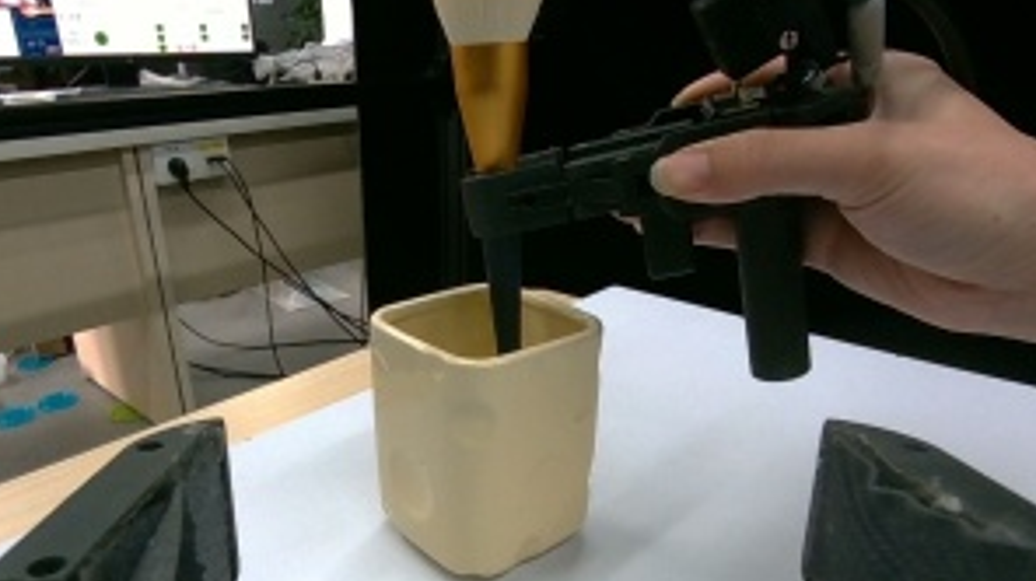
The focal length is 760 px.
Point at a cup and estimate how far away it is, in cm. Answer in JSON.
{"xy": [484, 414], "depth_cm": 29.9}
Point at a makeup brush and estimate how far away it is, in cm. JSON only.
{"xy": [481, 82], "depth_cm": 28.6}
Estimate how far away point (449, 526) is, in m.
0.328
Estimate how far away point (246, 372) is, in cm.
207.1
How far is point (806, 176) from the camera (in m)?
0.238
